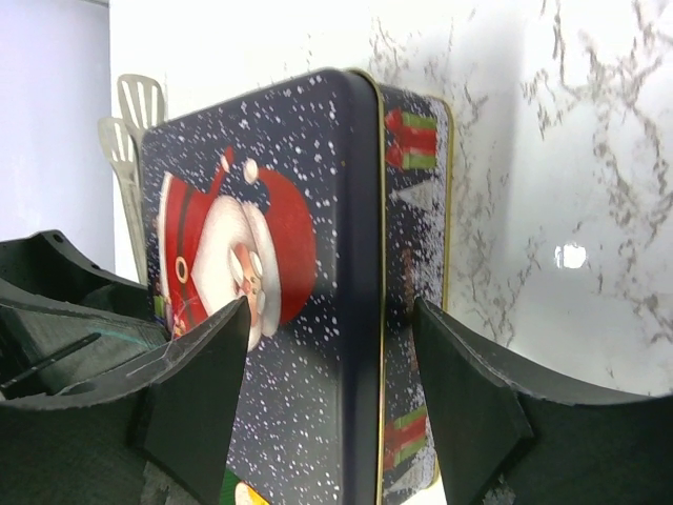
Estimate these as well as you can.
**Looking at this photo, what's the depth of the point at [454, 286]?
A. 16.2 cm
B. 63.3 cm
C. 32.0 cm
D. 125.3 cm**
A. 16.2 cm

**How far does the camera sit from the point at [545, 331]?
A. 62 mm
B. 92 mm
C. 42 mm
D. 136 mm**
D. 136 mm

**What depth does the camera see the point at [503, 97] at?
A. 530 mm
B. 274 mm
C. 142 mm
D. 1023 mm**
C. 142 mm

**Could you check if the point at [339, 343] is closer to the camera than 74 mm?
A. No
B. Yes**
A. No

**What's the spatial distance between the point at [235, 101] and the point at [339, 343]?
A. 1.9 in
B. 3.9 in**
B. 3.9 in

